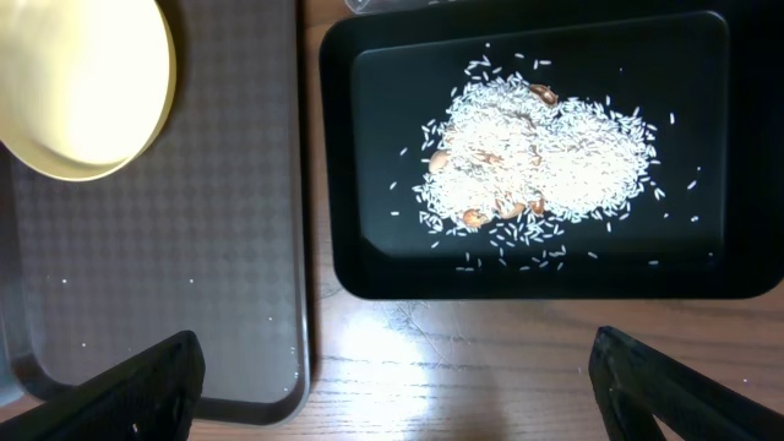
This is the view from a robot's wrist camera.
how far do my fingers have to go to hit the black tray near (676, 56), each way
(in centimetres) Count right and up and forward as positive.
[+18.5, +6.1, +20.5]
